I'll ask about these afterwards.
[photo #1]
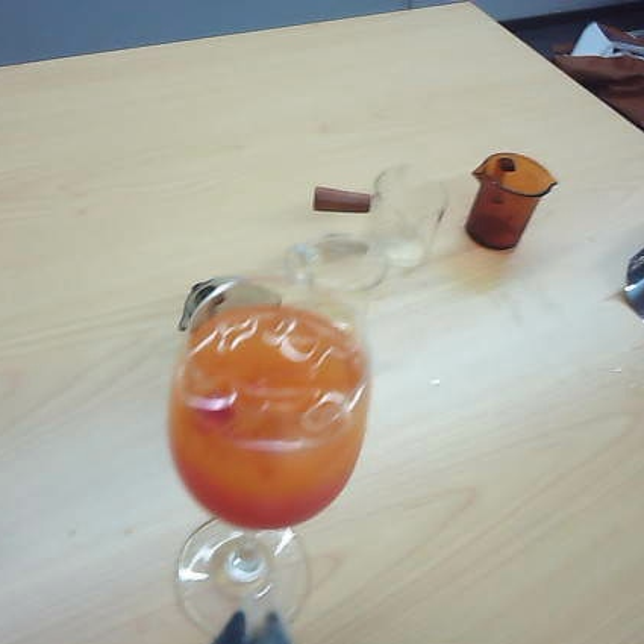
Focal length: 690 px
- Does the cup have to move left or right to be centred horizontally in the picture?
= left
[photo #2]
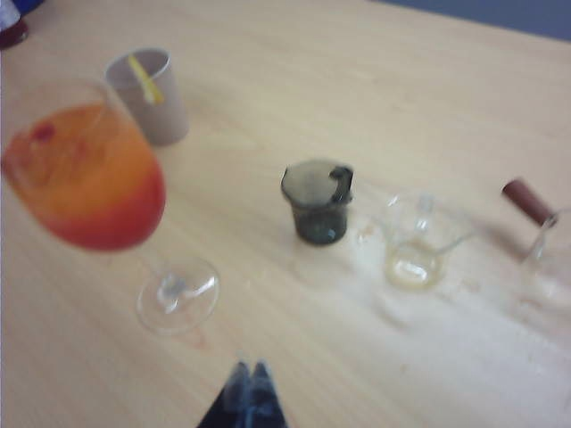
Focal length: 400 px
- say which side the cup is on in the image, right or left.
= left
